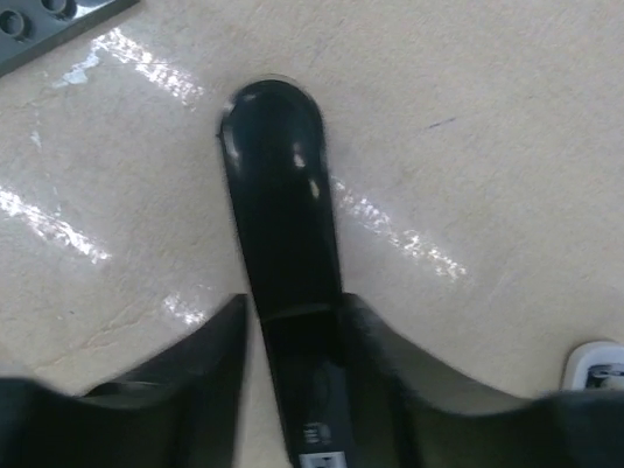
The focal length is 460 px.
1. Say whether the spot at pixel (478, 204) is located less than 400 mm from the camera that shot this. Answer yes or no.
Yes.
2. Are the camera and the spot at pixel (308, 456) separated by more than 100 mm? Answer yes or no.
Yes.
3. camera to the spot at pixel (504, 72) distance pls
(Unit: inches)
Estimated at 6.9 in.
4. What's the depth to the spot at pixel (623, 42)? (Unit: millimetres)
Somewhere near 176 mm.
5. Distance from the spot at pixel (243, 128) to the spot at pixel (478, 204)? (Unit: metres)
Straight line: 0.099 m.
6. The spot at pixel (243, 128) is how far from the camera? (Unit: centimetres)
Somewhere near 13.7 cm.
